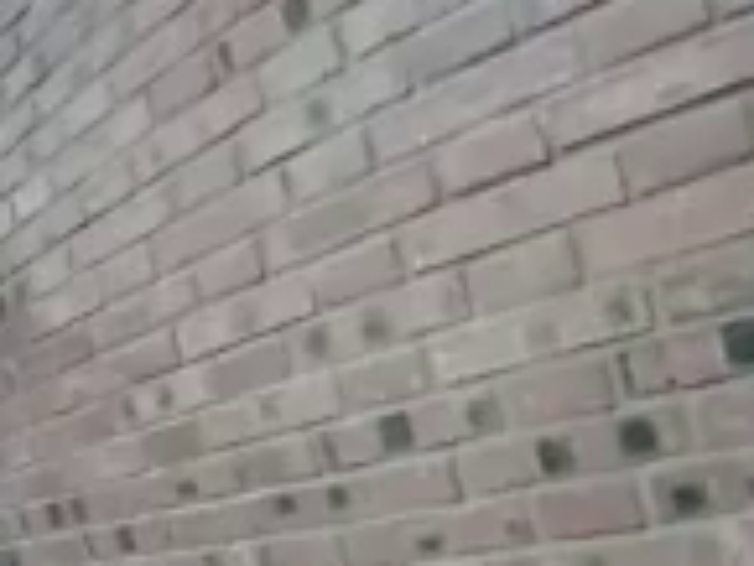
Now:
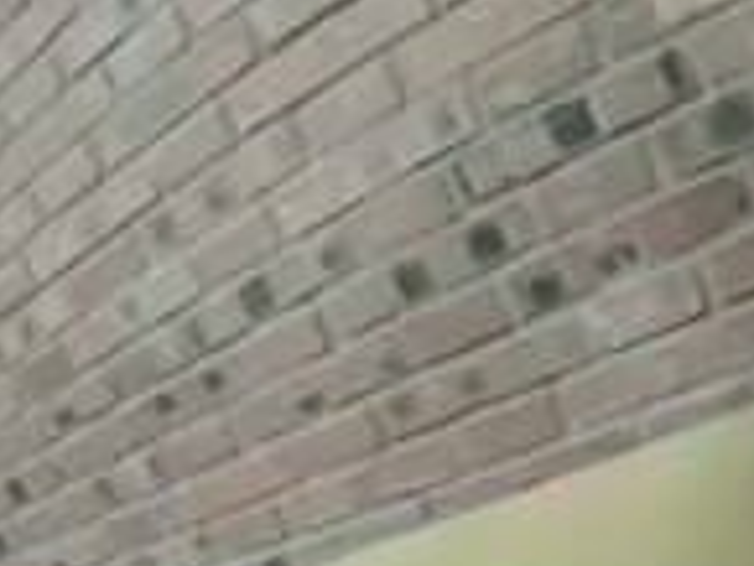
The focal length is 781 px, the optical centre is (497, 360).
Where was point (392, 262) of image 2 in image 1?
[538, 433]
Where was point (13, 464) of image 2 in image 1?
[127, 514]
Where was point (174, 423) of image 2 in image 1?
[291, 524]
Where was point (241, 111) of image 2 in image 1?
[414, 249]
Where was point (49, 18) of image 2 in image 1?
[236, 107]
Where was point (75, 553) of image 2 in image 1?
out of view
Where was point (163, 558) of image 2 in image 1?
out of view
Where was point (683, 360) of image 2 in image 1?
out of view
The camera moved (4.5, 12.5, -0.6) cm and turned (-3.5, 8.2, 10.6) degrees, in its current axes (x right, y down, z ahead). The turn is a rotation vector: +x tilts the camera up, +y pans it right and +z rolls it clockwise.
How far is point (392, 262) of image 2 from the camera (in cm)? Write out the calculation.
Same point in image 1: (538, 433)
Lens distortion: small
With the camera's turn undone = (538, 433) rotated by (3.5, -8.2, -10.6) degrees = (435, 387)
Shift in y = 387 − 262 = 125 px
Pixels from centre = 387 − 360 = 27 px
Depth = (focal length × move down − pixels from centre × move ahead) ÷ shift = (781 × 12.5 − 27 × (-0.6)) ÷ 125 = (9762.5 − (-16.2)) ÷ 125 = 9778.7 ÷ 125 = 78.2 cm
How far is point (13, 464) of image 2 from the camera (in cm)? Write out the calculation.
Same point in image 1: (127, 514)
Lens distortion: too large to triangulate
Estimated depth ≈ 101.7 cm
